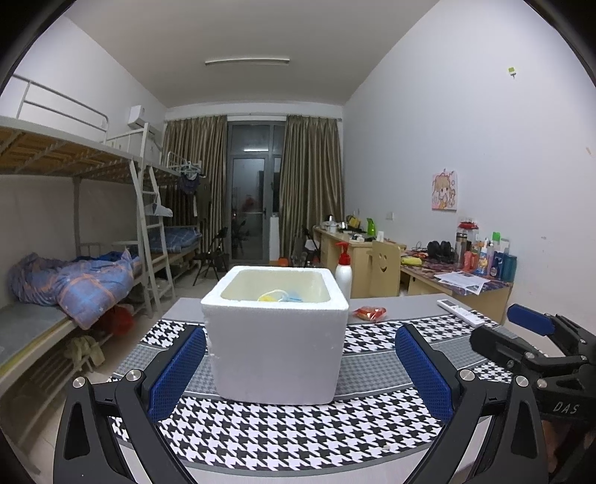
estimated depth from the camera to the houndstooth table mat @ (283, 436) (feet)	0.7
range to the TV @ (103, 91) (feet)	TV not visible
